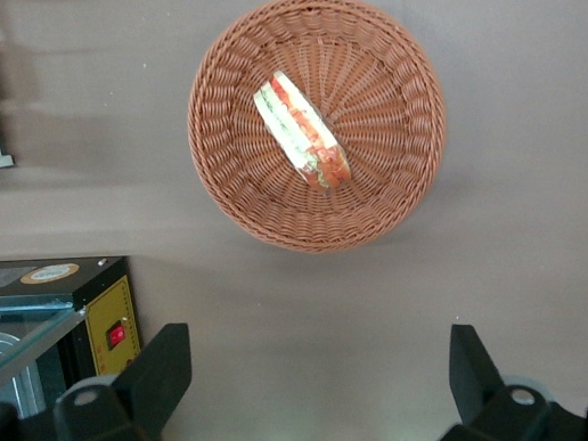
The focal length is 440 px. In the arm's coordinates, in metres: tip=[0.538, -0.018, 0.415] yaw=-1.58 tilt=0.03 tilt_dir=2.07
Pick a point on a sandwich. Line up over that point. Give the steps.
Sandwich: at (300, 129)
Going straight down, the gripper lands at: (354, 173)
Offset right in the image: about -0.053 m
Offset up in the image: about 0.060 m
Image right, in the arm's axes = (cos(yaw), sin(yaw)) = (cos(-1.58), sin(-1.58)) = (-0.009, -1.000)
Image up, in the arm's axes = (-sin(yaw), cos(yaw)) = (1.000, -0.009)
Move = offset right * image right + offset up * image up = -0.053 * (-0.009, -1.000) + 0.060 * (1.000, -0.009) = (0.060, 0.052) m
New position = tip + move = (0.538, -0.018) + (0.060, 0.052) = (0.598, 0.034) m
Distance to move = sqrt(0.060^2 + 0.052^2) = 0.079 m
Already lined up (within 0.02 m)? 0.079 >= 0.02, so no
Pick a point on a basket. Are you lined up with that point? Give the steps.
Basket: at (376, 103)
Going straight down, the gripper lands at: (354, 173)
Offset right in the image: about 0.028 m
Offset up in the image: about 0.086 m
Image right, in the arm's axes = (cos(yaw), sin(yaw)) = (cos(-1.58), sin(-1.58)) = (-0.009, -1.000)
Image up, in the arm's axes = (-sin(yaw), cos(yaw)) = (1.000, -0.009)
Move = offset right * image right + offset up * image up = 0.028 * (-0.009, -1.000) + 0.086 * (1.000, -0.009) = (0.086, -0.029) m
New position = tip + move = (0.538, -0.018) + (0.086, -0.029) = (0.624, -0.047) m
Distance to move = sqrt(0.086^2 + (-0.029)^2) = 0.091 m
Lined up (within 0.02 m)? 0.091 >= 0.02, so no
